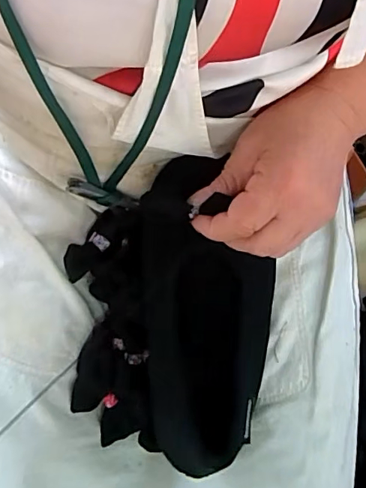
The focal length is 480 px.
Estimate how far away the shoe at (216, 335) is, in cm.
34.3
